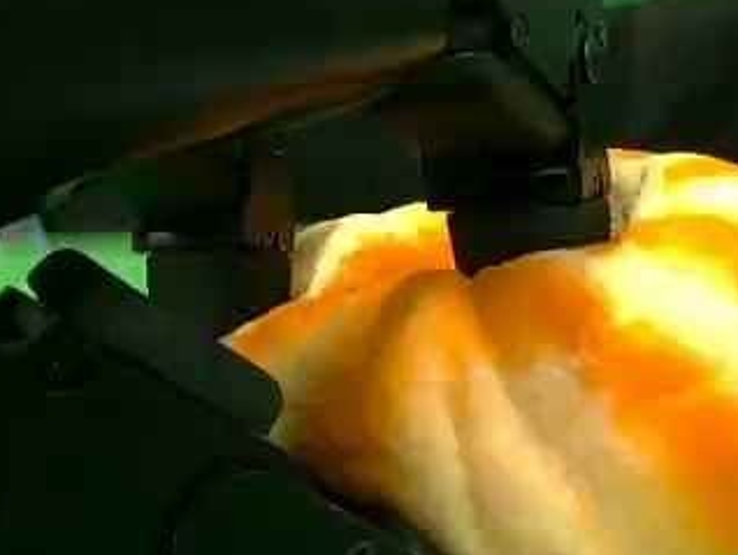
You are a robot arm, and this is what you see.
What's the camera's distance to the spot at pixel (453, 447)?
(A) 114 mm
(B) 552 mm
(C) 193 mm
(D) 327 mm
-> (A)
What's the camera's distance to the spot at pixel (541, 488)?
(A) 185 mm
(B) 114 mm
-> (B)
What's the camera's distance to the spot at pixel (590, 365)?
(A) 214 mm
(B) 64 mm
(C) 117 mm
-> (C)
